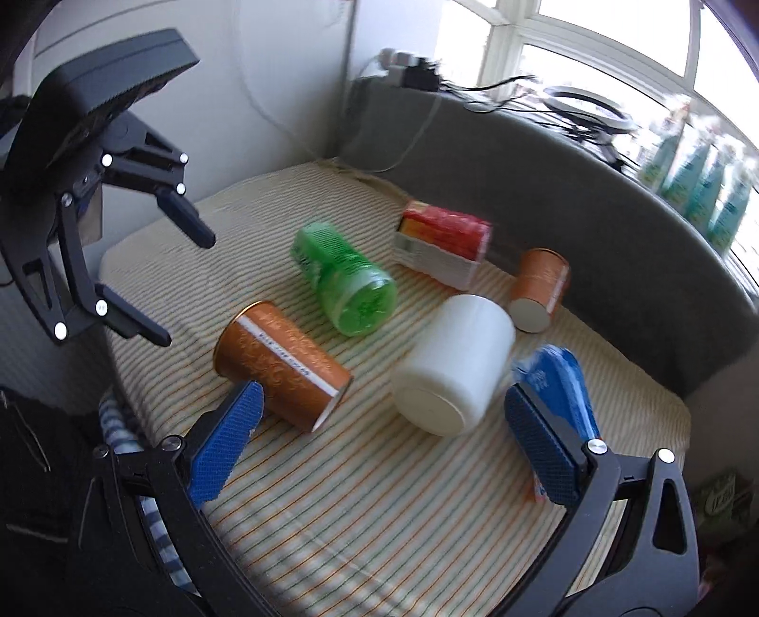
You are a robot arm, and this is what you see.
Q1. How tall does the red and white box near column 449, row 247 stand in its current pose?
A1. It's 0.08 metres tall.

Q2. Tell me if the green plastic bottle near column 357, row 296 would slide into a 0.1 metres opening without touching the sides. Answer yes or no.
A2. yes

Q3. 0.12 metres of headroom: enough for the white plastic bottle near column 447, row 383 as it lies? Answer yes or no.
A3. yes

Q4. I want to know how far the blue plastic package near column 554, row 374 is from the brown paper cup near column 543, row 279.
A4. I'd say 0.13 metres.

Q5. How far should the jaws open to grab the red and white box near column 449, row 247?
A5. Looks like 0.10 metres.

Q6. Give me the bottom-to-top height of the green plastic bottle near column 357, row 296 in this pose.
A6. It stands 0.06 metres high.

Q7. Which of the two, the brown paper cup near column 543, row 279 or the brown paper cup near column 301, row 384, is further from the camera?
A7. The brown paper cup near column 543, row 279 is the more distant one.

